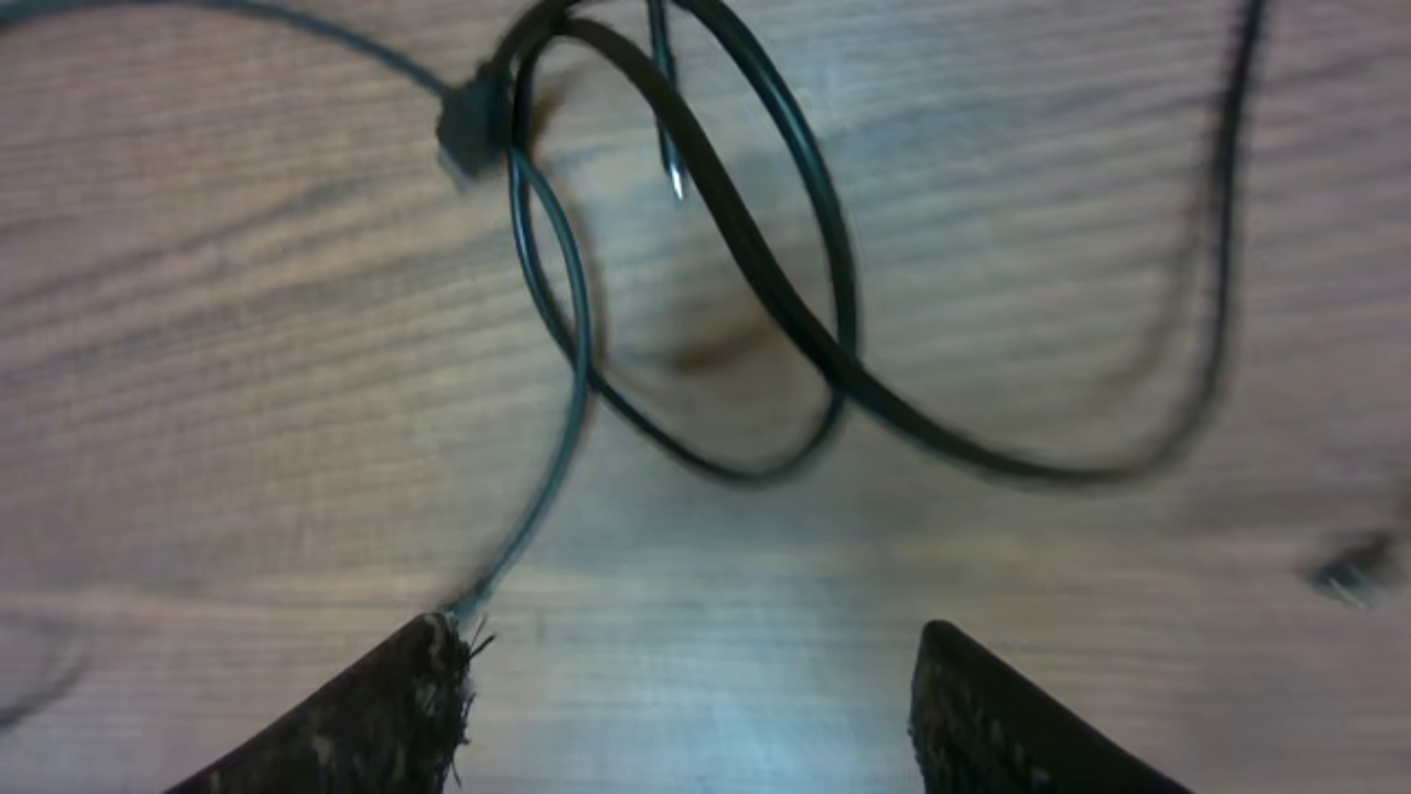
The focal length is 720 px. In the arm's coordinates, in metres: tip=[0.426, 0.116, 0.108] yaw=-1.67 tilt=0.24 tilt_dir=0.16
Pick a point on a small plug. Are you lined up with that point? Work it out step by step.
Small plug: at (472, 124)
Where the gripper would land: (726, 439)
Gap right in the image ≈ -0.071 m
Gap up in the image ≈ 0.087 m
Image right, in the arm's axes = (cos(yaw), sin(yaw)) = (cos(-1.67), sin(-1.67)) = (-0.099, -0.995)
Image up, in the arm's axes = (-sin(yaw), cos(yaw)) = (0.995, -0.099)
Move = gap right * image right + gap up * image up = -0.071 * (-0.099, -0.995) + 0.087 * (0.995, -0.099) = (0.094, 0.062) m
Goal = tip + move = (0.426, 0.116) + (0.094, 0.062) = (0.520, 0.178) m
Distance to move = sqrt(0.094^2 + 0.062^2) = 0.113 m
Lined up (within 0.02 m)? 0.113 >= 0.02, so no
